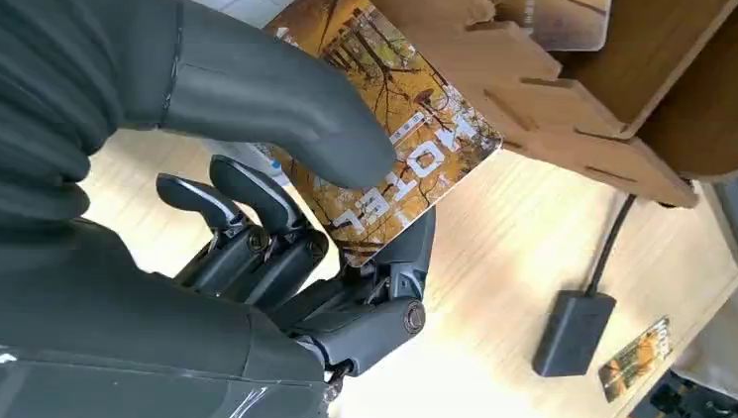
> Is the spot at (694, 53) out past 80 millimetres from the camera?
Yep
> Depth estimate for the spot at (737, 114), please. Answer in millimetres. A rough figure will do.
Relative to the camera, the spot at (737, 114) sits at a depth of 143 millimetres.
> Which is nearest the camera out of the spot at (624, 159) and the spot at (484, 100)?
Comparing the spot at (624, 159) and the spot at (484, 100), the smaller distance from the camera belongs to the spot at (624, 159).
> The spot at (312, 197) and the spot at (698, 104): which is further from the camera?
Of the spot at (312, 197) and the spot at (698, 104), the camera is farther from the spot at (698, 104).
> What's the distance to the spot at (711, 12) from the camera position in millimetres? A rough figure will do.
The camera sees the spot at (711, 12) at a depth of 139 millimetres.
